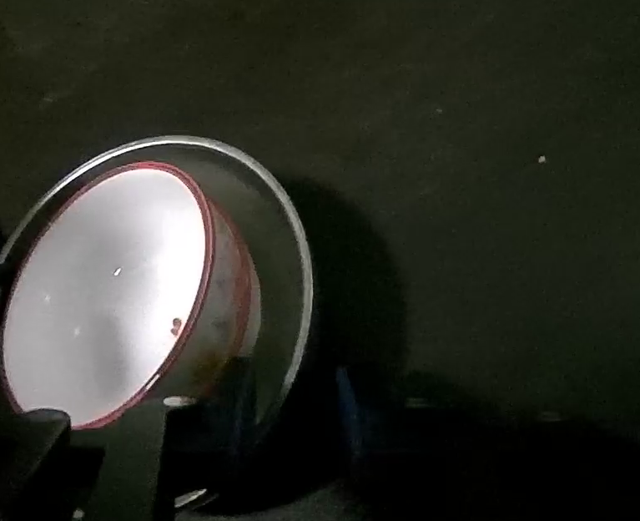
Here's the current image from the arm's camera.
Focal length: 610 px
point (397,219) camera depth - 0.232 m.
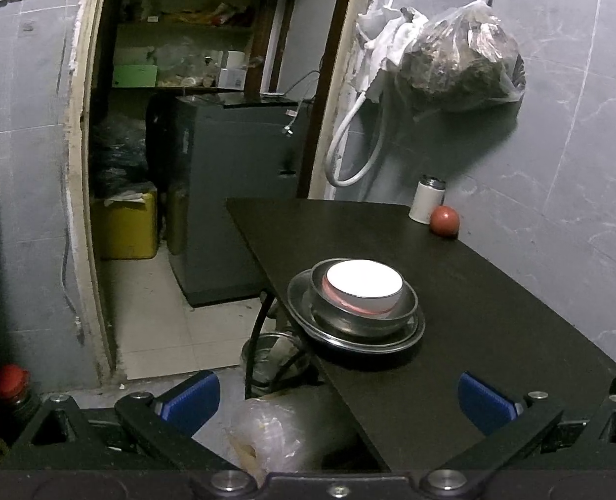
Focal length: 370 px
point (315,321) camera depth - 0.399 m.
